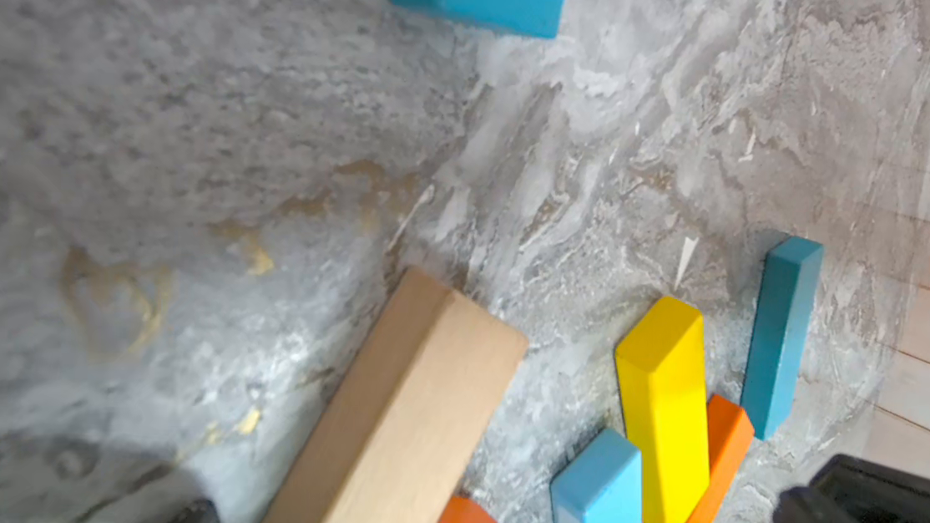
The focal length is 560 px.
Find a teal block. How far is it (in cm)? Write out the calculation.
Pixel: (791, 281)
Opposite edges: (759, 435), (798, 237)
Span in the image = √((798 - 759)² + (435 - 237)²) = 202 px
Physical span ≈ 9.1 cm
Distance = focal length × physical span / span in the image = 560 × 9.1 / 202 = 25.2 cm
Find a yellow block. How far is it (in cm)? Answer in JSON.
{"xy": [657, 354], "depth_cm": 17.2}
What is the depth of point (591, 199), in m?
0.150
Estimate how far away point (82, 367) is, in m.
0.078
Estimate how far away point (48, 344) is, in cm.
7.5
